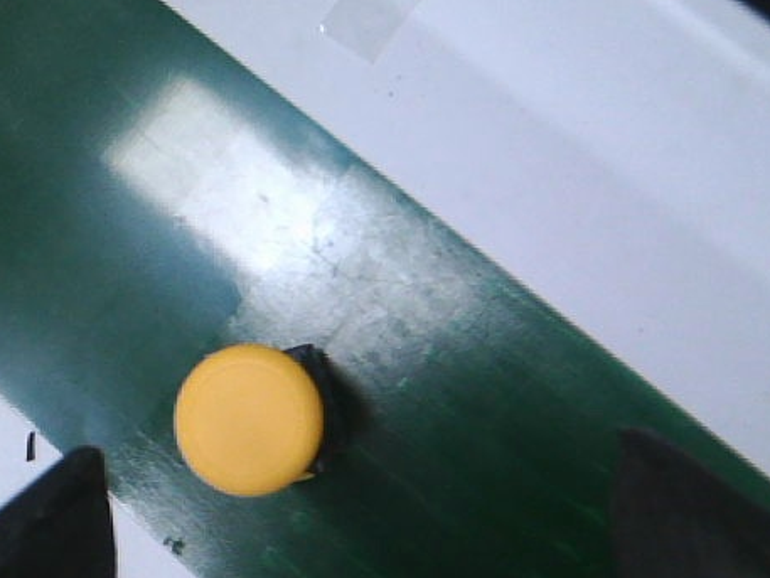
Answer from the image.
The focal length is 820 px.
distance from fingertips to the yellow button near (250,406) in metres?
0.072
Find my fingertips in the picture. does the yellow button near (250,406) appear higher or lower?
higher
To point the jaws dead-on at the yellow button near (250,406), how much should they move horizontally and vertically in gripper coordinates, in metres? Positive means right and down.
[-0.026, 0.020]
